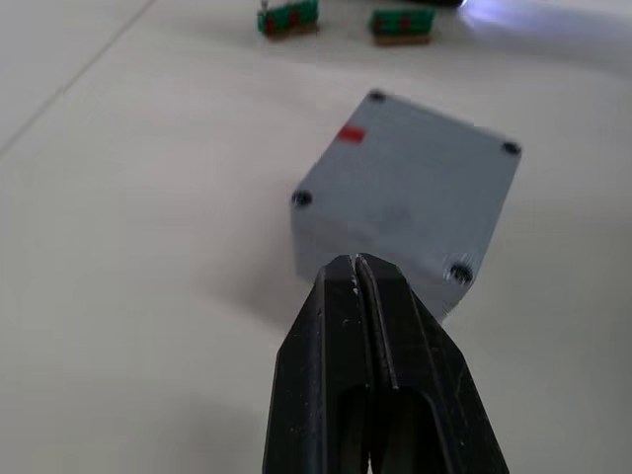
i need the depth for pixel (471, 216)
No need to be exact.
Approximately 14 cm
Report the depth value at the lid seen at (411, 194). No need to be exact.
Approximately 14 cm
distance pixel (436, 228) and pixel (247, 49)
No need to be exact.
Approximately 22 cm
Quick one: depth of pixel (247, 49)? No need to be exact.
Approximately 29 cm
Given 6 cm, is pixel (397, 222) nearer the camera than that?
No
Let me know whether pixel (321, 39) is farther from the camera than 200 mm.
Yes
